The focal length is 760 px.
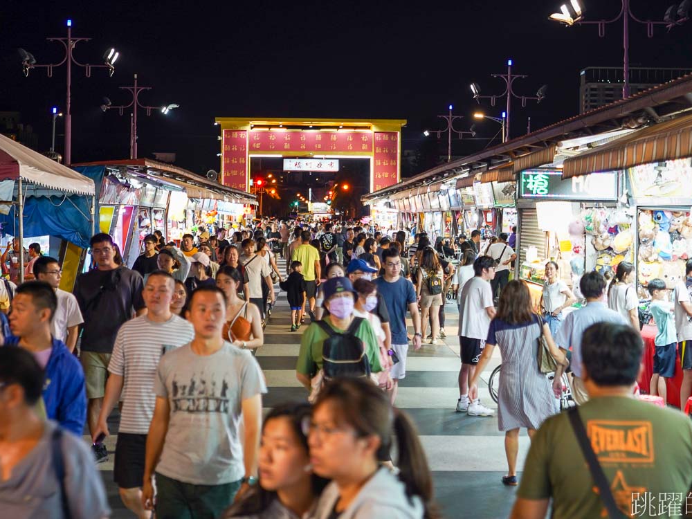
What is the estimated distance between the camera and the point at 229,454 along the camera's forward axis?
4.09 metres

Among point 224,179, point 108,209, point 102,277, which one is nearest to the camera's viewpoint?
point 102,277

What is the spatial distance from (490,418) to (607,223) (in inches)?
147

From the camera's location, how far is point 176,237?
24583mm

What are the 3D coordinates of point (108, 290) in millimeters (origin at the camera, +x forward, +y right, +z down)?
(7399, -2306, 305)

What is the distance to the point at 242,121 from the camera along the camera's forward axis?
54590 millimetres

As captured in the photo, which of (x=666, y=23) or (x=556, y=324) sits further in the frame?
(x=666, y=23)

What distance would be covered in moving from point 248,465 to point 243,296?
25.8 feet

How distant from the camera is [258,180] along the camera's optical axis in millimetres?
55649

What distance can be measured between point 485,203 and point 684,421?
1612cm

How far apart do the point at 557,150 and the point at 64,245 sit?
9.37 metres

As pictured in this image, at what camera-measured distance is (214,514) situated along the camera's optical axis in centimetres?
402

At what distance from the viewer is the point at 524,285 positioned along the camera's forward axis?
6.69 metres

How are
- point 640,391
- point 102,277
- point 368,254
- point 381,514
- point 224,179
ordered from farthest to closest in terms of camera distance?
point 224,179
point 368,254
point 640,391
point 102,277
point 381,514

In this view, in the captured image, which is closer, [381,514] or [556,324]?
[381,514]

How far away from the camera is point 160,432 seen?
13.7 feet

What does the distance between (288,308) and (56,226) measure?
283 inches

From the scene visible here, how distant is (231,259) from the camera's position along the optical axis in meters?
11.2

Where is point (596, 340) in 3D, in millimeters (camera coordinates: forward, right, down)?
(3238, 1065, 346)

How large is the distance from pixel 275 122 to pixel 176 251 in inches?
1749

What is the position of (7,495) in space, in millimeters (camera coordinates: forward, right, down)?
(2805, -1246, 866)

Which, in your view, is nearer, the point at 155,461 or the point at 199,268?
the point at 155,461

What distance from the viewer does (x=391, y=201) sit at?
1754 inches
